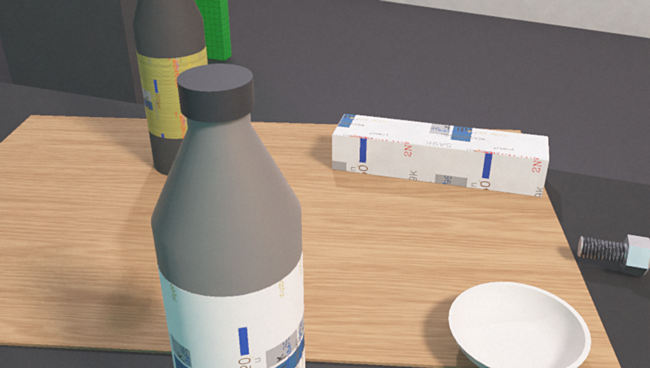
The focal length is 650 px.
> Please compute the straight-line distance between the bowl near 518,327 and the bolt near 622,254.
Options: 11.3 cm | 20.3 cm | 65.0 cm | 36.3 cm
11.3 cm
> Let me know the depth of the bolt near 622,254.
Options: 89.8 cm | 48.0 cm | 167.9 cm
48.0 cm
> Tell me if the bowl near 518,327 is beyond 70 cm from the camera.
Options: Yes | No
No
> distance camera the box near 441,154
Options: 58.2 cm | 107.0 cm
58.2 cm
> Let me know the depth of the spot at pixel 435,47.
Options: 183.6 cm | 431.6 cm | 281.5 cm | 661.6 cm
281.5 cm
